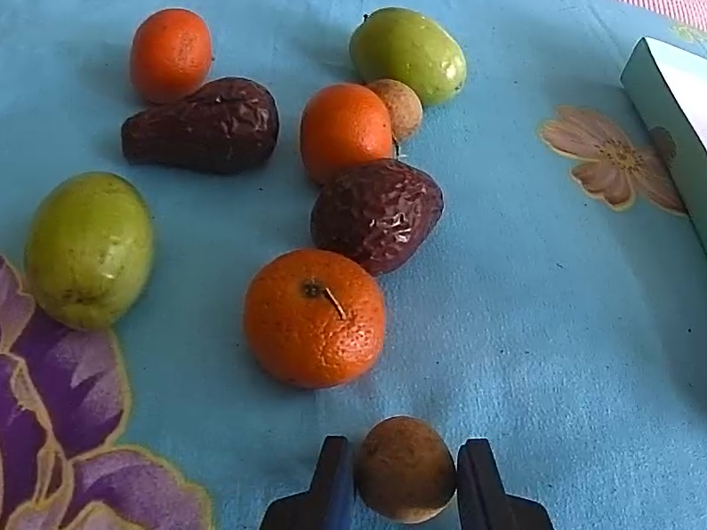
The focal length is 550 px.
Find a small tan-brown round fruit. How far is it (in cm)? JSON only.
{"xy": [402, 459], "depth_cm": 12.0}
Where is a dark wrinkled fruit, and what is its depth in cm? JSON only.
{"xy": [224, 125], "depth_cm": 16.5}
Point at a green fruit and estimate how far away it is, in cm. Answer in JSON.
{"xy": [91, 234], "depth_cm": 12.0}
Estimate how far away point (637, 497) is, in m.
0.144
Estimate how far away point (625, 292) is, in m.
0.188
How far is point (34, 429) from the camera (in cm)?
11.5
